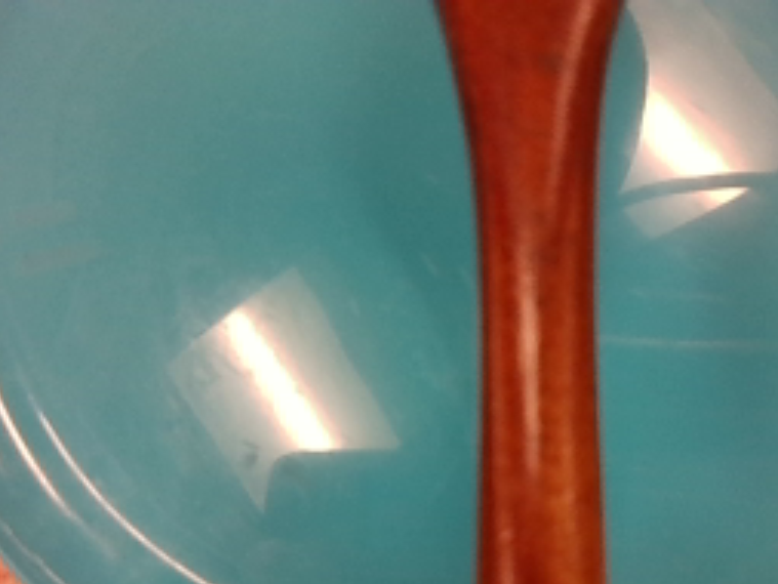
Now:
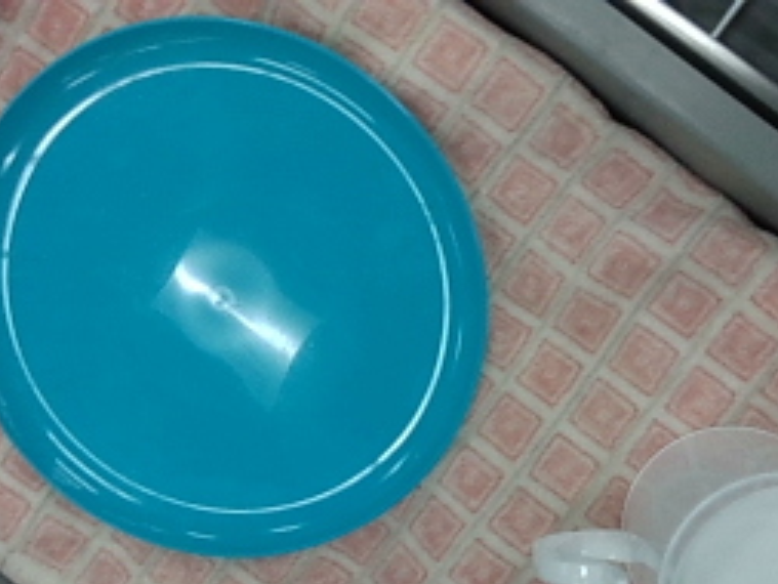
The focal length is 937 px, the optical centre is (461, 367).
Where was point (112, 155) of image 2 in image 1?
out of view
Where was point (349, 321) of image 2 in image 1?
[709, 274]
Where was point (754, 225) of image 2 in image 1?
out of view
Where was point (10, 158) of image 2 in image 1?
out of view
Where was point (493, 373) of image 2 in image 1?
out of view
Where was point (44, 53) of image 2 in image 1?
out of view
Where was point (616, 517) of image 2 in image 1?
out of view
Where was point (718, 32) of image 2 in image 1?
out of view
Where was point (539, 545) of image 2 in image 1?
out of view
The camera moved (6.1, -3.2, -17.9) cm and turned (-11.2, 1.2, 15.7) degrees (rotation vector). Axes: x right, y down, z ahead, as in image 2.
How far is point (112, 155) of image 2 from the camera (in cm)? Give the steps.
In image 1: out of view, so can't triangulate
Estimated depth: about 30.9 cm
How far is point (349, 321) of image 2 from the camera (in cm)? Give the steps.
In image 1: (709, 274)
Lens distortion: small
Corrected for the turn = (709, 274) rotated by (11.2, -1.2, -15.7) degrees = (638, 21)
Disparity in y = 21 - 321 = -300 px
Pixels from centre = 21 - 367 = -346 px
Depth = (focal length * move down - pixels from centre * move ahead) / disparity = (937 * (-3.2) - (-346) * (-17.9)) / (-300) = (-2998.4 - 6193.4) / (-300) = -9191.8 / (-300) = 30.6 cm
